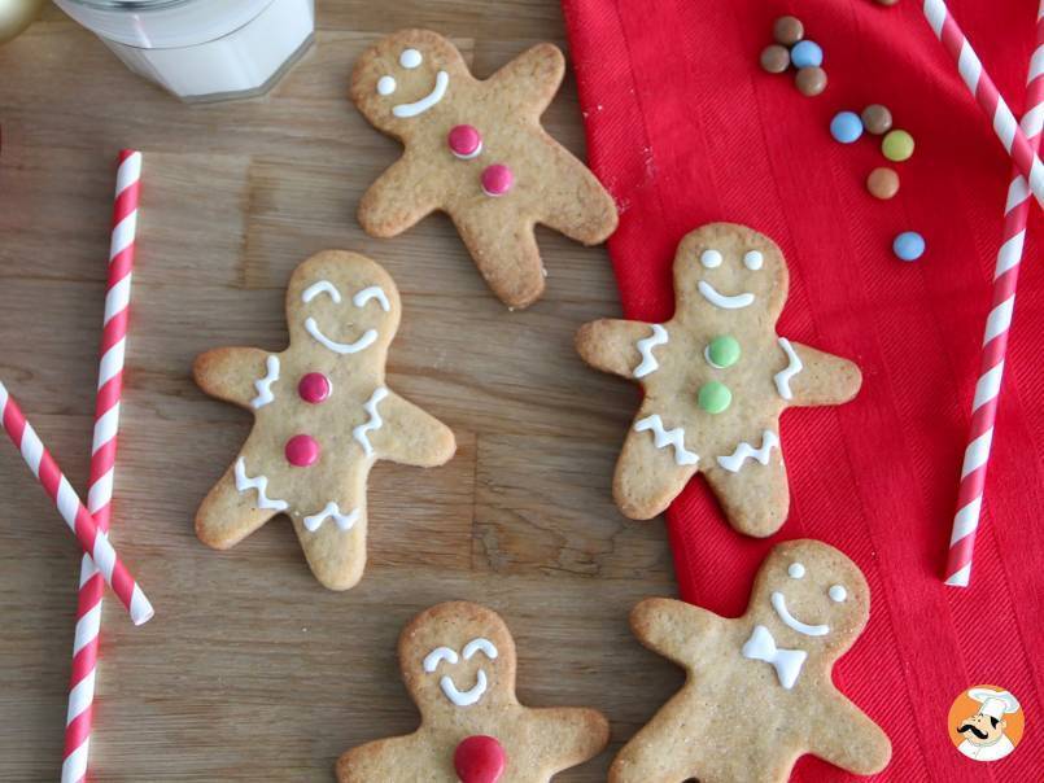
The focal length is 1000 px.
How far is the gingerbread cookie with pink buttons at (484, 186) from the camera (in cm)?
28.4
